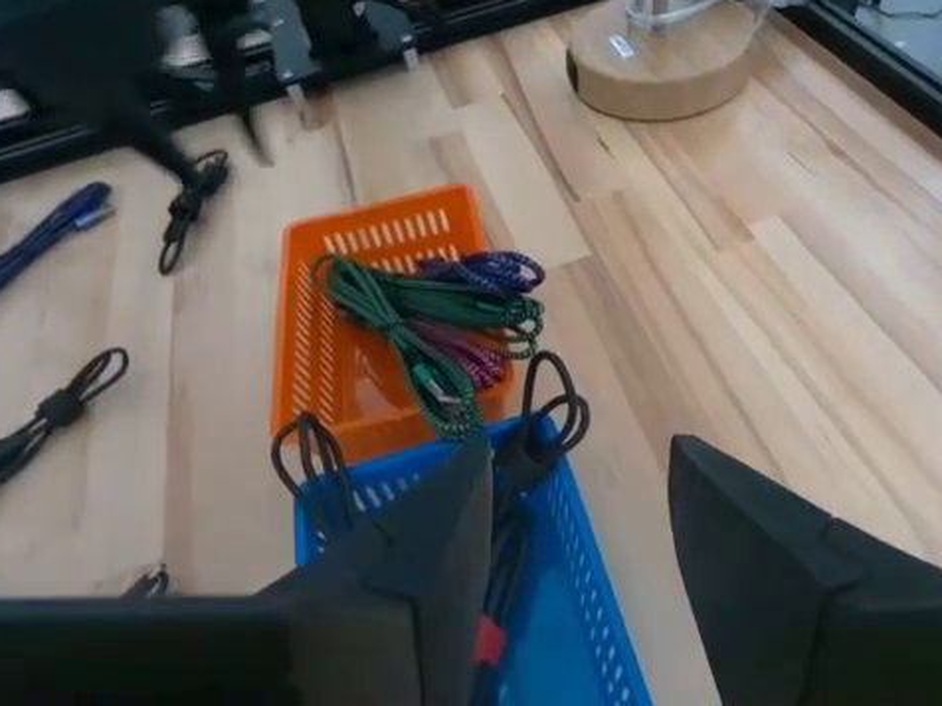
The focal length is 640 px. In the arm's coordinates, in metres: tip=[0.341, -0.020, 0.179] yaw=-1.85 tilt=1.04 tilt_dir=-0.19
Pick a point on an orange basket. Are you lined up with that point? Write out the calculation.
Orange basket: at (339, 380)
Spot straight below the gripper: (618, 661)
Offset right in the picture: about -0.145 m
Offset up in the picture: about 0.160 m
Picture right, in the arm's axes = (cos(yaw), sin(yaw)) = (cos(-1.85), sin(-1.85)) = (-0.276, -0.961)
Picture up, in the arm's axes = (-sin(yaw), cos(yaw)) = (0.961, -0.276)
Move = offset right * picture right + offset up * picture up = -0.145 * (-0.276, -0.961) + 0.160 * (0.961, -0.276) = (0.194, 0.095) m
Goal = tip + move = (0.341, -0.020) + (0.194, 0.095) = (0.535, 0.075) m
Length of the move = sqrt(0.194^2 + 0.095^2) = 0.216 m
Lined up (within 0.02 m)? 0.216 >= 0.02, so no
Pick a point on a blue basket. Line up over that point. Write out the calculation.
Blue basket: at (566, 665)
Spot straight below the gripper: (618, 661)
Offset right in the picture: about -0.022 m
Offset up in the picture: about 0.010 m
Picture right, in the arm's axes = (cos(yaw), sin(yaw)) = (cos(-1.85), sin(-1.85)) = (-0.276, -0.961)
Picture up, in the arm's axes = (-sin(yaw), cos(yaw)) = (0.961, -0.276)
Move = offset right * picture right + offset up * picture up = -0.022 * (-0.276, -0.961) + 0.010 * (0.961, -0.276) = (0.016, 0.018) m
Goal = tip + move = (0.341, -0.020) + (0.016, 0.018) = (0.357, -0.002) m
Length of the move = sqrt(0.016^2 + 0.018^2) = 0.024 m
Lined up before the move (within 0.02 m)? 0.024 >= 0.02, so no
